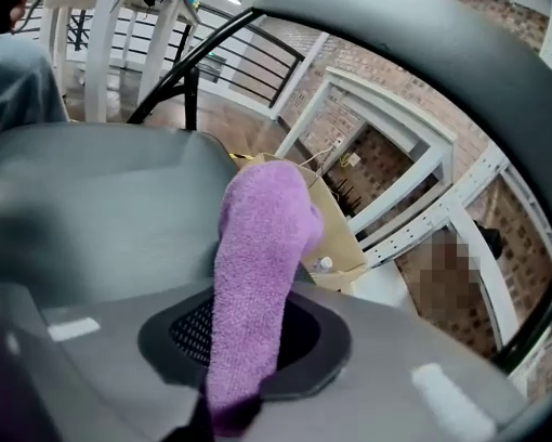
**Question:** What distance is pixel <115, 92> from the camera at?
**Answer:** about 62.4 cm

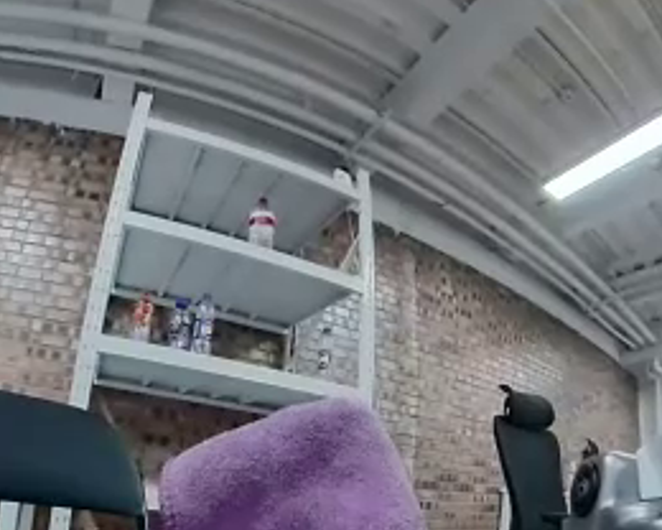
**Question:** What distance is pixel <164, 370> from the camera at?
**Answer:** about 109.0 cm

